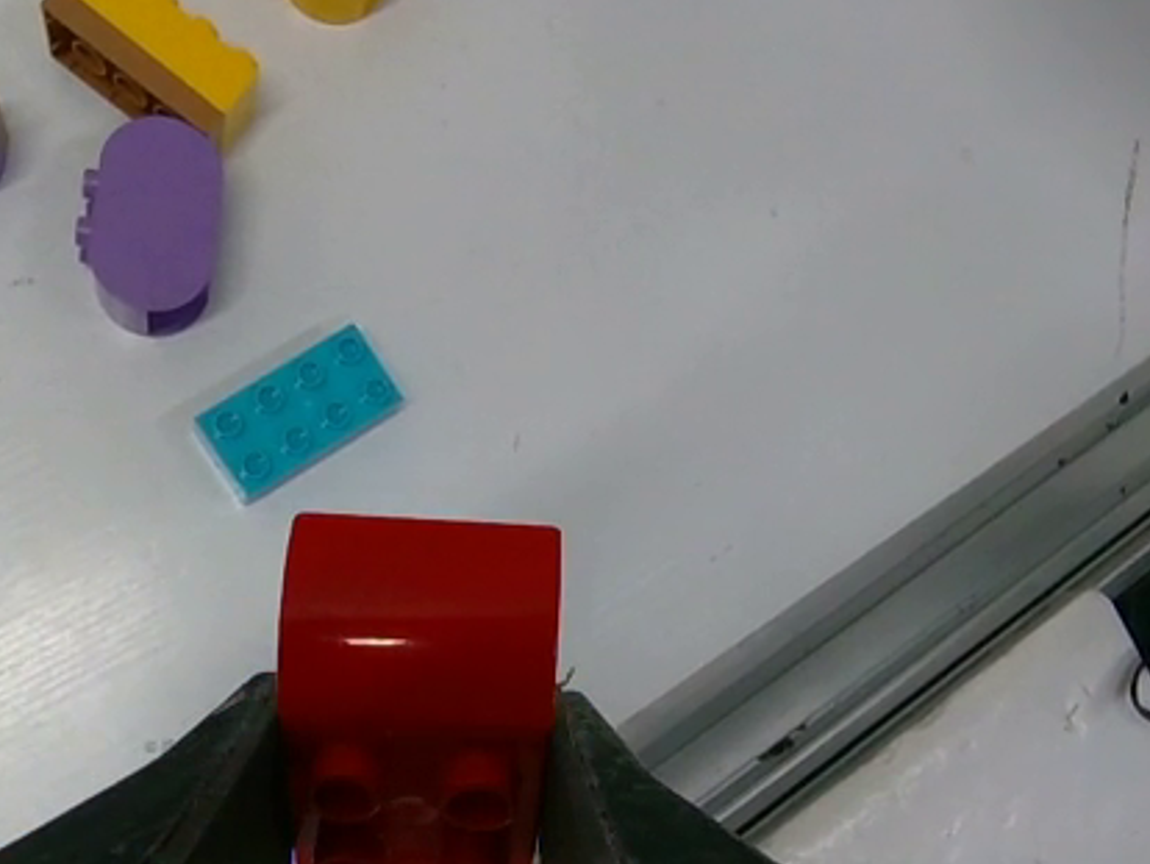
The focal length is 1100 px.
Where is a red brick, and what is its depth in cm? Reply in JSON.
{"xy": [420, 693], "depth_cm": 12.7}
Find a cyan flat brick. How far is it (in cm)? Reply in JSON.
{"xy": [301, 412], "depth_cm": 36.1}
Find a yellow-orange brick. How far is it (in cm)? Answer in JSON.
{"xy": [148, 37], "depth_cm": 34.4}
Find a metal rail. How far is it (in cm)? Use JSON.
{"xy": [1018, 479], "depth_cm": 46.5}
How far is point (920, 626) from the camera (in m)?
0.453
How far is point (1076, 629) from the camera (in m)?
0.453
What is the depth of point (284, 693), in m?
0.127
